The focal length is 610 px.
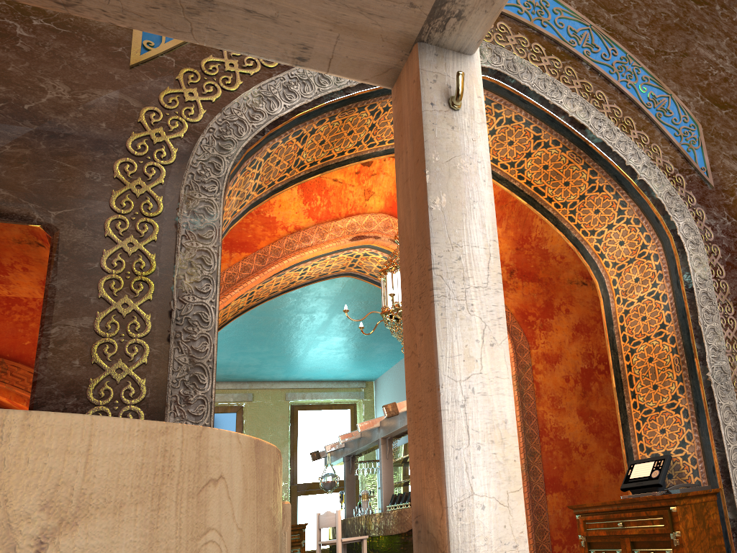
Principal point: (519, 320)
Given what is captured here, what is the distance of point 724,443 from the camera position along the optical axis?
4784 millimetres

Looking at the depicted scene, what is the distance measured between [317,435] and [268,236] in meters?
8.27

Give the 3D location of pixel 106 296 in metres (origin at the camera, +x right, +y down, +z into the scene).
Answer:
(-2.09, -0.12, 3.13)

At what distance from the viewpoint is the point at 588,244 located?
6136 mm

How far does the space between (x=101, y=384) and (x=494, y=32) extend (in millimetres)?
3855

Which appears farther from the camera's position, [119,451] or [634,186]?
[634,186]

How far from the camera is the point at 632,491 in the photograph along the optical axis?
5282 mm

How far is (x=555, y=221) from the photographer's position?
6166 millimetres

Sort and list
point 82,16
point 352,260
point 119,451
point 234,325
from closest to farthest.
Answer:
point 119,451 → point 82,16 → point 352,260 → point 234,325

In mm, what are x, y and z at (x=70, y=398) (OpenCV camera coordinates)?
(-2130, 374, 2940)

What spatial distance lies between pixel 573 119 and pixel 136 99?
3.19 meters

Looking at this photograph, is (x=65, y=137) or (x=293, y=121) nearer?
(x=65, y=137)

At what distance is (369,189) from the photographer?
7.34m

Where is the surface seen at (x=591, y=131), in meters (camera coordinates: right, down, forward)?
(0.62, -1.63, 5.28)

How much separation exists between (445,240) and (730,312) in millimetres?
4285

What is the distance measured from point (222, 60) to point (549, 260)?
548 cm

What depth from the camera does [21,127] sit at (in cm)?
319

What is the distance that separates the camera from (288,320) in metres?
10.1

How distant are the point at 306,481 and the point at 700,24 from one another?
11.8 metres

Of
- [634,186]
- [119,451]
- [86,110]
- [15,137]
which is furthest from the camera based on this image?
[634,186]

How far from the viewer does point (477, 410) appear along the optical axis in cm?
158

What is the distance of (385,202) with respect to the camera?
24.6 ft

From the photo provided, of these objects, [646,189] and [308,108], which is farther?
[646,189]
